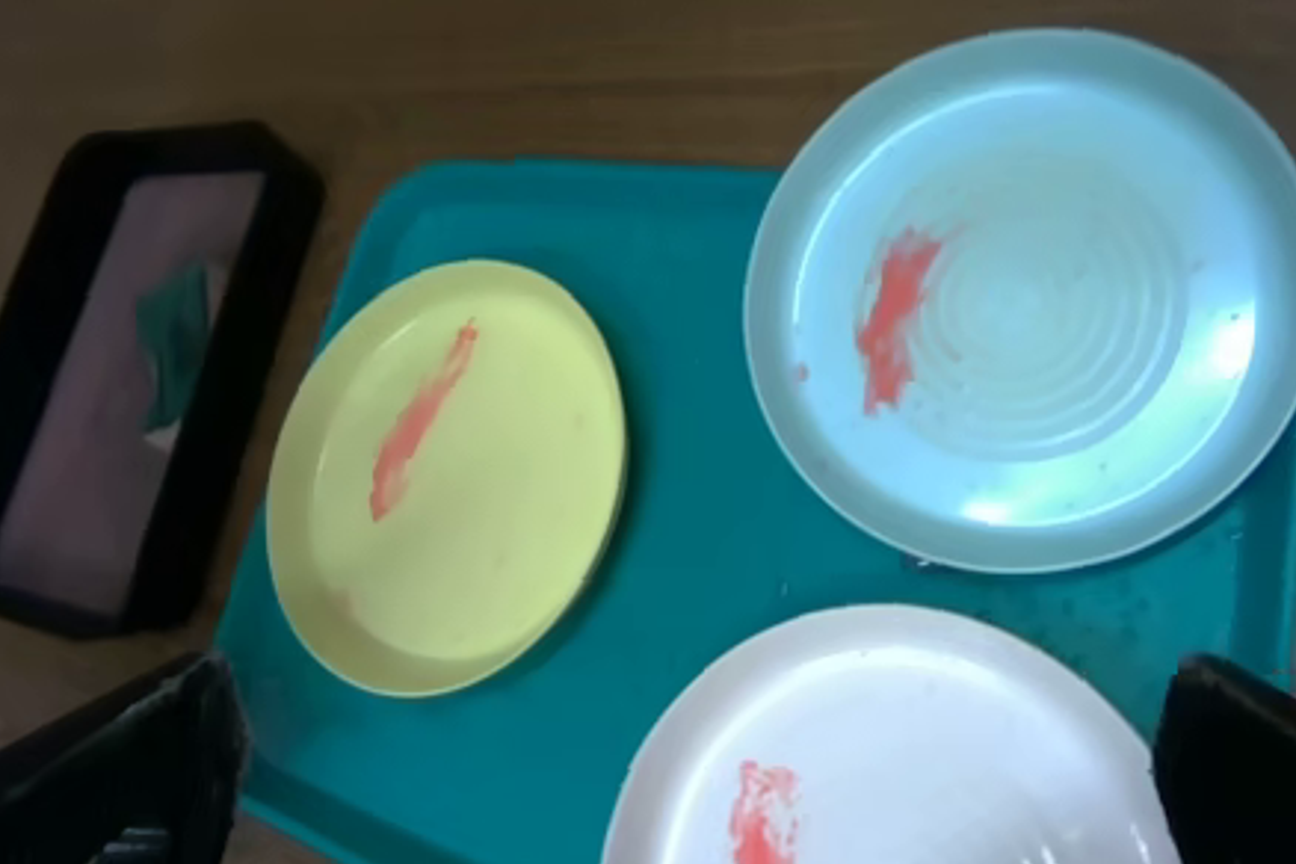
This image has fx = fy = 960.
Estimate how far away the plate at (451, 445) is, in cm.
40.3
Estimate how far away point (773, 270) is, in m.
0.364
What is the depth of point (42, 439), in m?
0.554
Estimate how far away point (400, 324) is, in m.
0.454
